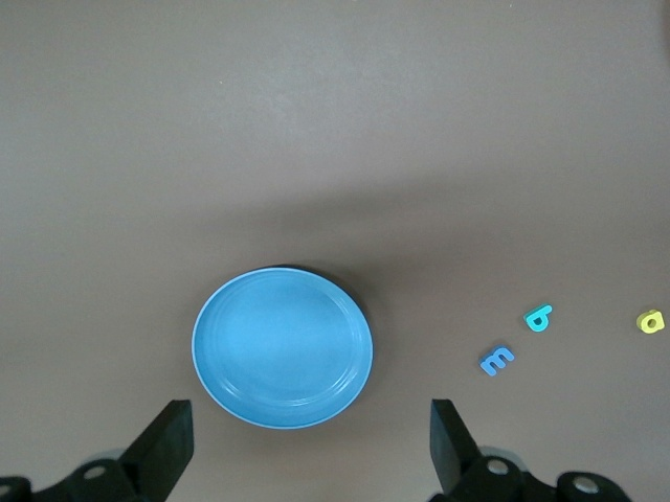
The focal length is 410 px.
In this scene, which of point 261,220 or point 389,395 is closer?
point 261,220

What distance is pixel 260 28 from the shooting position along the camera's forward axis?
38.0 centimetres

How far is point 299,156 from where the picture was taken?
0.41 meters

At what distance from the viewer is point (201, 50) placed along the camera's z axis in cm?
38.4

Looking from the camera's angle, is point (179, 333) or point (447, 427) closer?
point (447, 427)

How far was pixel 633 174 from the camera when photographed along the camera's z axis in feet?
1.38

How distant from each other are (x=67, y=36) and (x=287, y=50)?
20.6cm

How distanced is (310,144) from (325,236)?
9.6cm

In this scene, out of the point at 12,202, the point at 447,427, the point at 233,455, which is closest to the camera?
the point at 447,427

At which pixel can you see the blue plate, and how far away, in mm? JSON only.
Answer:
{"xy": [283, 347], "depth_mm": 464}

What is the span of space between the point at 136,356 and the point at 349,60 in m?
0.40

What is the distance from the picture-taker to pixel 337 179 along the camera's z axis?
16.50 inches

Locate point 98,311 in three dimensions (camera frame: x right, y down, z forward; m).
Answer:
(-0.270, 0.063, 0.455)

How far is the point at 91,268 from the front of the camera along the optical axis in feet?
1.45

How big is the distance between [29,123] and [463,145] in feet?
1.42

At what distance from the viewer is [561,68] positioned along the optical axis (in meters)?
0.39

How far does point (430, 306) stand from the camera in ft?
1.51

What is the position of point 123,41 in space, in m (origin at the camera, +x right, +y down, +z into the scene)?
(-0.204, -0.203, 0.381)
